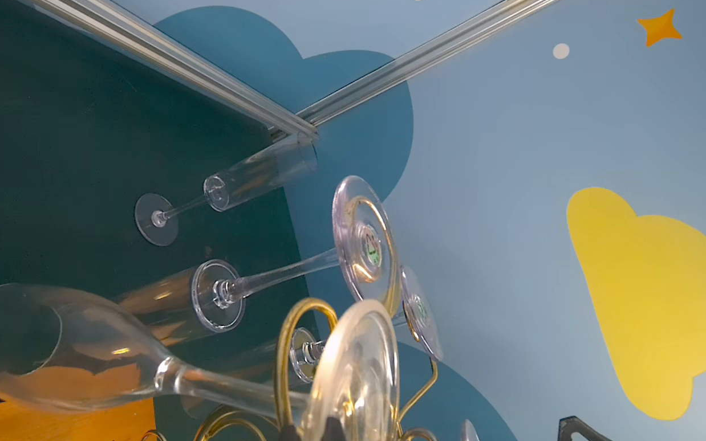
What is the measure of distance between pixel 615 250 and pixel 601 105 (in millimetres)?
230

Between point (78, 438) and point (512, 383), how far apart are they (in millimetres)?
696

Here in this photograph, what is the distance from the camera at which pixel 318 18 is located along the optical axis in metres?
0.609

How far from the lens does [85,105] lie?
17.25 inches

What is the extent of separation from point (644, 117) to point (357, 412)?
768 millimetres

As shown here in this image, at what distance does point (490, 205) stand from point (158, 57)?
619mm

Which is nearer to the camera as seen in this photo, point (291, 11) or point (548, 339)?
point (291, 11)

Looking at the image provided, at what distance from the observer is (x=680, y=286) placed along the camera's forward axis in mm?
671

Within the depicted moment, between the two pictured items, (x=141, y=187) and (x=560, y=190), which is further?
(x=560, y=190)

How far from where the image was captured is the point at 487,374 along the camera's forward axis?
76.5 centimetres

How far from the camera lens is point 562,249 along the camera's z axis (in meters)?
0.727

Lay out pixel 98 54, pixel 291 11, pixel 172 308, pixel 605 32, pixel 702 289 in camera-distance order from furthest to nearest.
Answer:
pixel 605 32, pixel 702 289, pixel 291 11, pixel 98 54, pixel 172 308

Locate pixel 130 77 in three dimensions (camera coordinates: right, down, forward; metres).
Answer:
(-0.326, -0.193, 0.520)

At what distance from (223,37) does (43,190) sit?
33.7cm

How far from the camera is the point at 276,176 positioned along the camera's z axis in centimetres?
42.7

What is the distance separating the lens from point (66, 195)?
1.270 ft

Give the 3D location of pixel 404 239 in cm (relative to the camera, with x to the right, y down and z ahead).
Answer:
(10.1, 4.1, 82.6)

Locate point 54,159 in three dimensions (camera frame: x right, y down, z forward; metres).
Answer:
(-0.331, -0.062, 0.384)

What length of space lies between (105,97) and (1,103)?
12.9cm

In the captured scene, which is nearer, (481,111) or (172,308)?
(172,308)

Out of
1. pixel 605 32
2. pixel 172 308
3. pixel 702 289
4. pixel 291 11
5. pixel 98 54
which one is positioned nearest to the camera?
pixel 172 308

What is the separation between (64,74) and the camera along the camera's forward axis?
16.64 inches

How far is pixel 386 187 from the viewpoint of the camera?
2.761ft
